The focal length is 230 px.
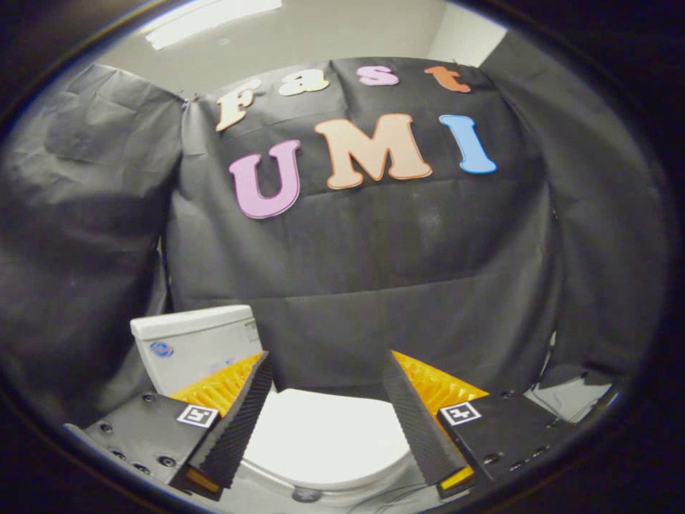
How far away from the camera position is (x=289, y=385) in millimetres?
730

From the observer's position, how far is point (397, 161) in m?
0.669

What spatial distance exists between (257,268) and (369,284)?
38.0 centimetres

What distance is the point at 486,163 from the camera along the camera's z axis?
0.630m

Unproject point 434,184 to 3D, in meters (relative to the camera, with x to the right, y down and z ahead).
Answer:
(0.293, -0.264, 0.668)

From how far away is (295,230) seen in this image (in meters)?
0.746

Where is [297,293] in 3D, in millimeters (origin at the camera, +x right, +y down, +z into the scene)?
(-146, 138, 746)

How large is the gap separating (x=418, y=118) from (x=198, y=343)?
1.041m

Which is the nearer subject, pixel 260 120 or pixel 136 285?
pixel 136 285

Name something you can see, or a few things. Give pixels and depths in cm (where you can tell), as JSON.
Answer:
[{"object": "tank", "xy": [195, 347], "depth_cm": 45.5}, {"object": "closed lid", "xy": [327, 435]}]

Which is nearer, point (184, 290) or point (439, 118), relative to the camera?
point (439, 118)

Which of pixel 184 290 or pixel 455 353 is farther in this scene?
pixel 184 290

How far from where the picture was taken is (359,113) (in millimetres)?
676

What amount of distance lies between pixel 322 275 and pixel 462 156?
665mm

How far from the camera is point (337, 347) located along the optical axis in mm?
715

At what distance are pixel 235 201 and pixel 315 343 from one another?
0.647 m

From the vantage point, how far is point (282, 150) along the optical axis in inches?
28.84

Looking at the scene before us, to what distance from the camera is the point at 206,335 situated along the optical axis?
49.6 cm
